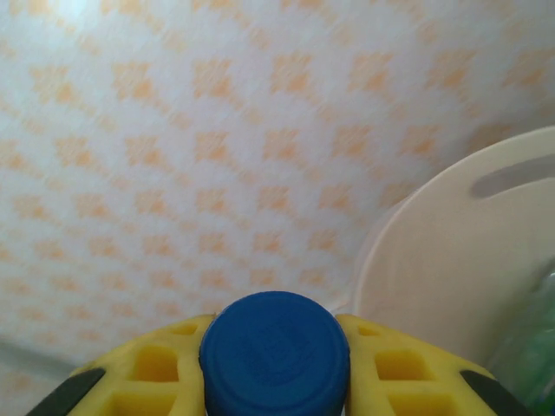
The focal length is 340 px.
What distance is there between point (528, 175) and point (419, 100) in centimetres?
17.7

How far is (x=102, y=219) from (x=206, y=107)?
268mm

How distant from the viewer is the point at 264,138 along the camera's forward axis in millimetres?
452

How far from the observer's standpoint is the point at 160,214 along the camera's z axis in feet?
1.752

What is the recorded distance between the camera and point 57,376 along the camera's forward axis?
79.7cm

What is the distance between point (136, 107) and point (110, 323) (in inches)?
20.52

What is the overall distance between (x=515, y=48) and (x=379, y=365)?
0.451m

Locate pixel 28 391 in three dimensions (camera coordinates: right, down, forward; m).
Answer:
(-0.564, 0.415, 0.751)

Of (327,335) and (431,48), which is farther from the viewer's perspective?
(431,48)

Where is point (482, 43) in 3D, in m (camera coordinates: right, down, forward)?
(0.228, -0.182, 0.379)

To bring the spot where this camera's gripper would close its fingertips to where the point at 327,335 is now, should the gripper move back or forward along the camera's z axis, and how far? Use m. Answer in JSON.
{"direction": "back", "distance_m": 0.019}

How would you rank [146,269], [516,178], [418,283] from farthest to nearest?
[146,269], [418,283], [516,178]

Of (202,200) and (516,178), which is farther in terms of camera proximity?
(202,200)

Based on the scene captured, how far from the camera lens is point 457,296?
1.161ft

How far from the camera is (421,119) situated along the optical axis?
1.435 ft

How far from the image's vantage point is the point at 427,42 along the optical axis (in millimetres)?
378

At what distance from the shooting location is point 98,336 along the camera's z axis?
0.759m

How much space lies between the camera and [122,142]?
0.452 metres

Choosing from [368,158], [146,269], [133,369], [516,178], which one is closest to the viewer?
[133,369]

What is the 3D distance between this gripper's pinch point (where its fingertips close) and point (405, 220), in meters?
0.244

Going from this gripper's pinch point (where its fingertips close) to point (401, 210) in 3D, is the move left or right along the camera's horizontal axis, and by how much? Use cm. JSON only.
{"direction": "right", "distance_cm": 10.8}

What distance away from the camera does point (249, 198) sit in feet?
1.695

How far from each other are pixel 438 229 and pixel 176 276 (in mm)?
475

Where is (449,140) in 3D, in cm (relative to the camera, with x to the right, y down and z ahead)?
(23.0, -8.8, 45.9)

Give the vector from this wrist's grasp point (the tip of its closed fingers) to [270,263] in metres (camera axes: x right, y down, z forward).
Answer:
(-0.020, 0.069, 0.517)

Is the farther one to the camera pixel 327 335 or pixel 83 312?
pixel 83 312

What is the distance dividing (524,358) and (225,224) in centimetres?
41.4
